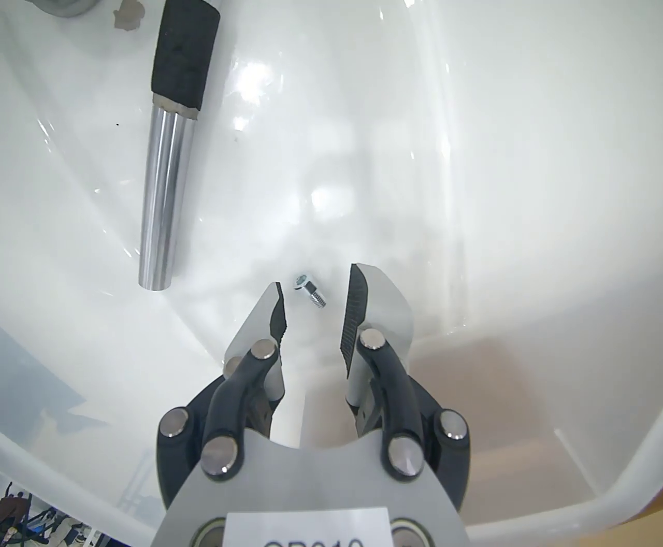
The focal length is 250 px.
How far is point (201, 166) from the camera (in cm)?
11.9
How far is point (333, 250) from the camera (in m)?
0.136
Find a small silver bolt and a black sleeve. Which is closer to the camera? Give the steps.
Small silver bolt: pixel (308, 288), depth ≈ 14.7 cm
Black sleeve: pixel (184, 57), depth ≈ 8.7 cm
Comparison: 8.7 < 14.7
Closer to the camera: black sleeve
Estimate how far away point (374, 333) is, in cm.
8.7
